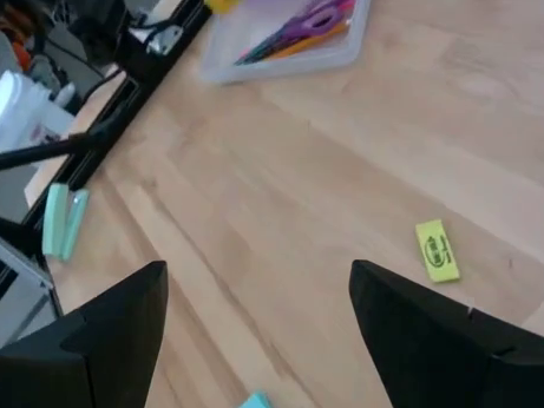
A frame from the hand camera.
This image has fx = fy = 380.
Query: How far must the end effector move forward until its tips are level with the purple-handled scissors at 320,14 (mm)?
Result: 382 mm
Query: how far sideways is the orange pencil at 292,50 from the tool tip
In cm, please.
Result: 7.4 cm to the right
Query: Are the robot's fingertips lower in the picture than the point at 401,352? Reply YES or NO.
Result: NO
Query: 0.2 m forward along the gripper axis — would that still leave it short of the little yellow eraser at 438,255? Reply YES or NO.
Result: NO
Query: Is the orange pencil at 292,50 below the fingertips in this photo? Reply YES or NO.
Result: NO
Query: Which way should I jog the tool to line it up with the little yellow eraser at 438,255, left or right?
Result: right
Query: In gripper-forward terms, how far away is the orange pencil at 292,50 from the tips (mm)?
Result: 400 mm
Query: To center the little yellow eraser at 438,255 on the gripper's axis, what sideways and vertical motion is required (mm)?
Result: 155 mm to the right; 79 mm down
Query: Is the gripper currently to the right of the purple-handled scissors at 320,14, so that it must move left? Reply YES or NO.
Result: NO
